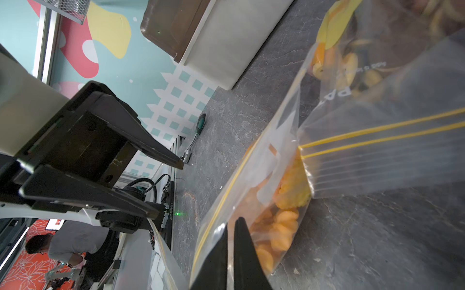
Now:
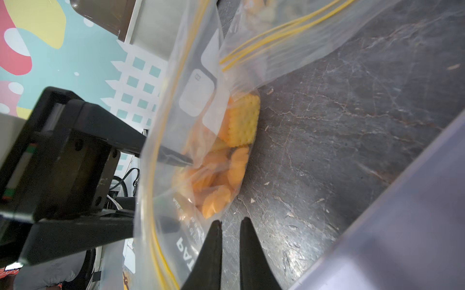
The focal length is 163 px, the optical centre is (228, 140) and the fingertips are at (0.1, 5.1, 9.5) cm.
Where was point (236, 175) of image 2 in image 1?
[281, 243]
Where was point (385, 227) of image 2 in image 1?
out of view
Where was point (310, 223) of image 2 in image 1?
out of view
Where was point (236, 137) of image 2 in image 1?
[286, 199]
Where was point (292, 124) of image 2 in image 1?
[359, 203]
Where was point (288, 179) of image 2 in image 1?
[348, 269]
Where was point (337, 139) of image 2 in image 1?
[427, 250]
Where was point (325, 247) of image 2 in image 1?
out of view
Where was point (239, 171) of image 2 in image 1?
[285, 240]
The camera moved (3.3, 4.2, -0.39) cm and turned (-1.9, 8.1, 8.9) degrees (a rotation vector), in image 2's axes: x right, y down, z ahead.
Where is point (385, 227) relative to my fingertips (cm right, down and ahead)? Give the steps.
Same point in image 1: out of view, so can't triangulate
Depth by eye ≈ 9.1 cm
Right of the camera ≈ 8.9 cm
Down from the camera ≈ 4.6 cm
From the fingertips = (right, down, depth) − fingertips = (8.9, 4.6, 9.1) − (0.1, 5.1, 9.5) = (8.8, -0.5, -0.4) cm
Between the fingers? no
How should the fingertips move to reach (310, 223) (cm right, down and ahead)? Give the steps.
Same point in image 1: out of view, so can't triangulate
Depth by eye ≈ 12.3 cm
Right of the camera ≈ 6.2 cm
Down from the camera ≈ 5.9 cm
From the fingertips = (right, down, depth) − fingertips = (6.2, 5.9, 12.3) − (0.1, 5.1, 9.5) = (6.1, 0.8, 2.8) cm
Between the fingers? no
